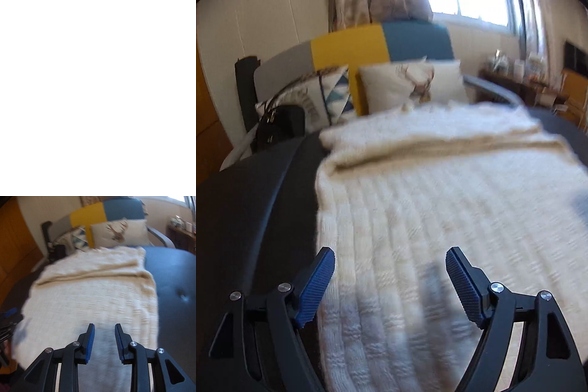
What distance separates the spot at pixel x=95, y=324 from the camera in mm? Reply in plain English.

I'd say 149 mm.

please estimate depth for the deer-print pillow at pixel x=118, y=232
I need it in mm. Reply in plain English.

The camera is 645 mm from the deer-print pillow at pixel x=118, y=232.

Now find how far the deer-print pillow at pixel x=118, y=232 is from the spot at pixel x=100, y=276. I need it in mm. Reply in plain English.

Around 656 mm, point to point.

what depth is the spot at pixel x=61, y=299 at
I need it in mm. Reply in plain English.

About 215 mm from the camera.

how far away is the spot at pixel x=63, y=291 from the spot at pixel x=37, y=296
I need it in mm. Reply in plain English.

I'd say 112 mm.

Please estimate how far the spot at pixel x=61, y=299 lies from the spot at pixel x=95, y=324. I need it in mm. Reply in plain English.

Roughly 115 mm.

distance from camera to the spot at pixel x=37, y=296 in mm? Reply in plain English.

It's about 260 mm away.

